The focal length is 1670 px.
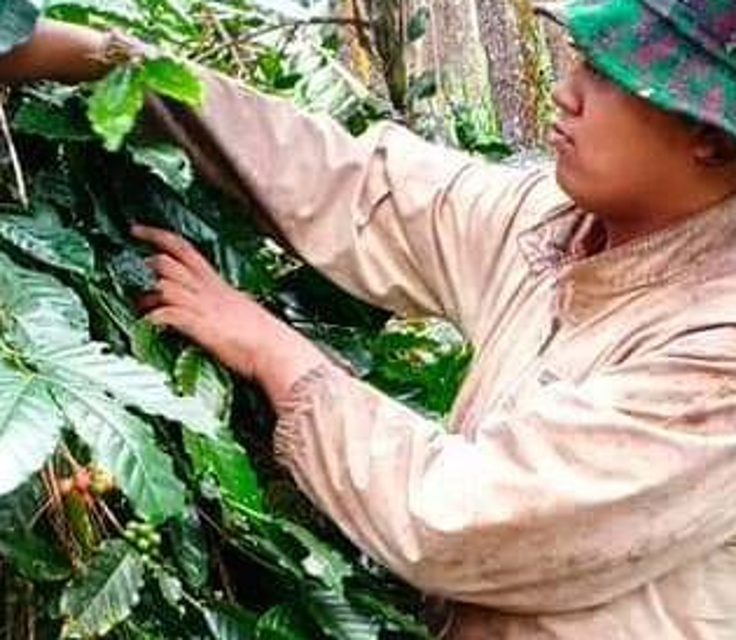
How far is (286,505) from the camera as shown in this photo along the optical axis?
1.48 m

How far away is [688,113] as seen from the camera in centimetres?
145

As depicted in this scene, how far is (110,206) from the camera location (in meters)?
1.47

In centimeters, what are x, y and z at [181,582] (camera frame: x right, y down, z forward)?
(-15, 20, 128)

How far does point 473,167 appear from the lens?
1742mm

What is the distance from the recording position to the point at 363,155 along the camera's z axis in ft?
5.55

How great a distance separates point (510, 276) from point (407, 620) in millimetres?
417

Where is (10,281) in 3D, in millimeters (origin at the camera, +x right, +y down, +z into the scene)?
(-251, -27, 1168)

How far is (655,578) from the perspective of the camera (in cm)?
146

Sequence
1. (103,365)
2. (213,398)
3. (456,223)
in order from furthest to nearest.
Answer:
1. (456,223)
2. (213,398)
3. (103,365)

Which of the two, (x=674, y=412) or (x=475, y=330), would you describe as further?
(x=475, y=330)

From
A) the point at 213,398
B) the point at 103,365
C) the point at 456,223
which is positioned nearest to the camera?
the point at 103,365

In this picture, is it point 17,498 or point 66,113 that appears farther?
point 66,113

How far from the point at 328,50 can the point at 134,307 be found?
2.56 feet

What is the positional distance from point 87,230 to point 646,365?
19.4 inches

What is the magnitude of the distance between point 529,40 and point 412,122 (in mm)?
4364

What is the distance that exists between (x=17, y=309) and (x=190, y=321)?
0.29 m

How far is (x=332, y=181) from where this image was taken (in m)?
1.66

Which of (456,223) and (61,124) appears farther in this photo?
(456,223)

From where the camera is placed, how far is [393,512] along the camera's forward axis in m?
1.37

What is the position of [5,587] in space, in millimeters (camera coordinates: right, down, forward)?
(-285, 210, 1292)

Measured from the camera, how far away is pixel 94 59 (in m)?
1.45

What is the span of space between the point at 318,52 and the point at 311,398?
674mm
